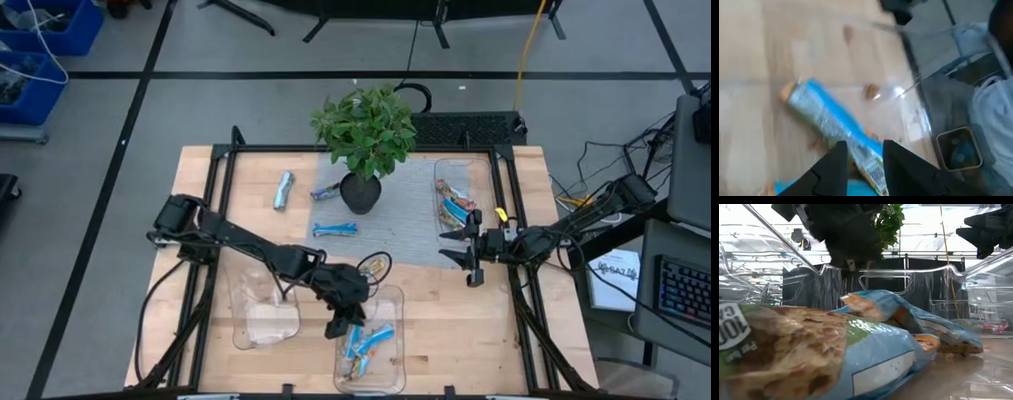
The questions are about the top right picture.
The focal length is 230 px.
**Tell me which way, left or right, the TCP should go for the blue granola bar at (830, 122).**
left

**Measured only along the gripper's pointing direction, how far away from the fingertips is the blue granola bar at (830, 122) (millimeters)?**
76

